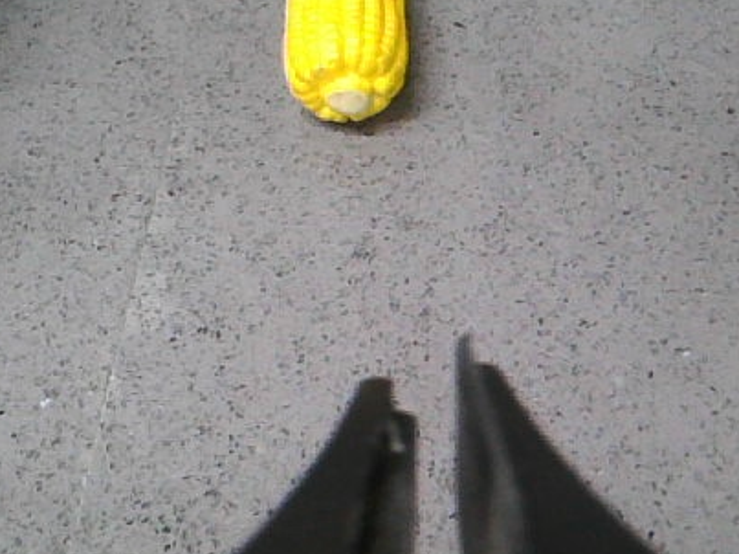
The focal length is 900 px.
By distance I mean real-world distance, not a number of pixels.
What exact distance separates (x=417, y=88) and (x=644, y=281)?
13.2cm

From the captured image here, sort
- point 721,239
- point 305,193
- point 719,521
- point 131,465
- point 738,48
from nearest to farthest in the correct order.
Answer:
point 719,521 → point 131,465 → point 721,239 → point 305,193 → point 738,48

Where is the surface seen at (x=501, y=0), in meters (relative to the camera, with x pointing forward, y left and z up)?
(0.422, -0.063, 0.132)

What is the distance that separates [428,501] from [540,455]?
0.209 m

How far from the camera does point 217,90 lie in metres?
0.400

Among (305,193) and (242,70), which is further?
(242,70)

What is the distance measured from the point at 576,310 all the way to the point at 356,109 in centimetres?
11.9

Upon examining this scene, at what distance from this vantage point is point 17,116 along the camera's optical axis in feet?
1.305

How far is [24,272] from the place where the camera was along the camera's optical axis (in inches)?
13.88

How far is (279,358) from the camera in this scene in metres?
0.326

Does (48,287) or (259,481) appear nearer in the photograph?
(259,481)

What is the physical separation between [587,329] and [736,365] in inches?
2.02

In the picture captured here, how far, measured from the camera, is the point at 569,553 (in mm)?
75

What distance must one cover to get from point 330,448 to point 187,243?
0.884ft

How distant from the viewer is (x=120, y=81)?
407 millimetres

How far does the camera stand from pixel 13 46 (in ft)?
1.386

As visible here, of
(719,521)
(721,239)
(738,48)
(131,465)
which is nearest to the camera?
(719,521)

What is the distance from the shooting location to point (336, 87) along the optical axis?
1.164ft

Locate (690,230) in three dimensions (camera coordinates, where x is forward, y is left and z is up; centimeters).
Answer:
(34.3, -12.4, 1.8)

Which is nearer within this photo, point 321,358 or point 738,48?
point 321,358

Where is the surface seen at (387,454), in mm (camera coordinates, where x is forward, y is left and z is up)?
(113, -2, -21)

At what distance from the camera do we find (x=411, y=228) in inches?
13.89

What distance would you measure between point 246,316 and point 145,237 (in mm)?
56
